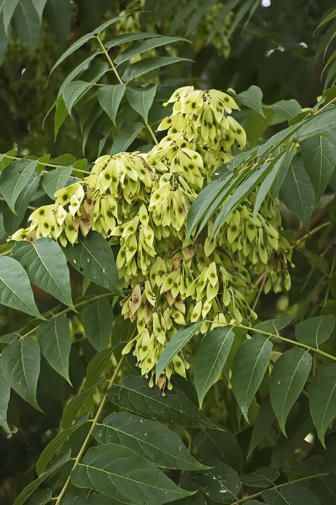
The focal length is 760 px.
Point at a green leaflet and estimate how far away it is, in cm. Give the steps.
Position in the image: (147, 440)
Edge pixels: (102, 421), (206, 466)
Size in pixels = √((206 − 102)² + (466 − 421)²) = 113 px
Actual size ≈ 11.5 cm
Distance = focal length × actual size ÷ size in pixels = 760 × 11.5 ÷ 113 = 77.3 cm
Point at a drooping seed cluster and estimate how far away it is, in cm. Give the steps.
Position in the image: (161, 225)
Edge pixels: (173, 94), (185, 373)
Size in pixels = √((185 − 173)² + (373 − 94)²) = 279 px
Actual size ≈ 29.0 cm
Distance = focal length × actual size ÷ size in pixels = 760 × 29.0 ÷ 279 = 79.0 cm
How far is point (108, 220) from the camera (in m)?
0.781
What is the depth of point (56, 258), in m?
0.755
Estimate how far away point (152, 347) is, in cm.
77.3
